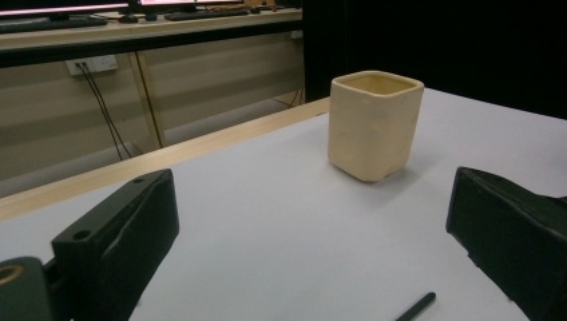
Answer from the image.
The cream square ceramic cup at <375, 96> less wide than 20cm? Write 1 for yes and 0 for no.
1

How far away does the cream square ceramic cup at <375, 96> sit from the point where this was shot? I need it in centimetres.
28.3

